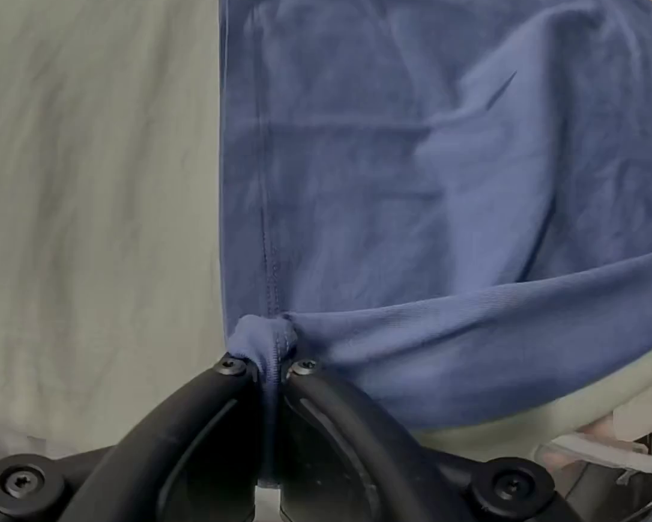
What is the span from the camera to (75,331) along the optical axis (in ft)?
0.360

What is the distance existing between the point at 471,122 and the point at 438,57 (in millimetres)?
47

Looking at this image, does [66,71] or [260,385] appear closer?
[260,385]

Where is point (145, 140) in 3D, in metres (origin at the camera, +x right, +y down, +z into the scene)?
(-0.081, -0.053, 0.132)

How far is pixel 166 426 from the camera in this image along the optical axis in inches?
2.56

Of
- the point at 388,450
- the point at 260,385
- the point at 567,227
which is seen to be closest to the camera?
the point at 388,450

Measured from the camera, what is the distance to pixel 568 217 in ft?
0.487

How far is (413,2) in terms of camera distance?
0.586ft

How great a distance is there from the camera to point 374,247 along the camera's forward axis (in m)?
0.135

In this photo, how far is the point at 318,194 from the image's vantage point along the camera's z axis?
137mm

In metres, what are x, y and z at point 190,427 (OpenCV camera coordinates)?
(-0.028, 0.038, 0.067)

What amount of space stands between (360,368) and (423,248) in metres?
0.053

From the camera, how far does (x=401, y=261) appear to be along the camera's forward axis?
135 mm

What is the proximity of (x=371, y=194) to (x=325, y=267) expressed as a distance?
3.6 cm

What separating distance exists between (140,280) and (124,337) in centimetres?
2.3

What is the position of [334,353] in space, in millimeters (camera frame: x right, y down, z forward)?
(3, 33, 120)

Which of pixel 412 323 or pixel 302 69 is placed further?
pixel 302 69

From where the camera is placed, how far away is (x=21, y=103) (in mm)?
128

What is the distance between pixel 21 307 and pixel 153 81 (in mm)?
128

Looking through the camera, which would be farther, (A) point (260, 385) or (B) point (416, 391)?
(B) point (416, 391)

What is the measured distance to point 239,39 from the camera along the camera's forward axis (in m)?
0.152

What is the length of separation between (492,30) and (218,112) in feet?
0.636

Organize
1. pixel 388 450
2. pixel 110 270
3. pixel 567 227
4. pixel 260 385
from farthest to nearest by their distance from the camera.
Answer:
pixel 567 227 → pixel 110 270 → pixel 260 385 → pixel 388 450
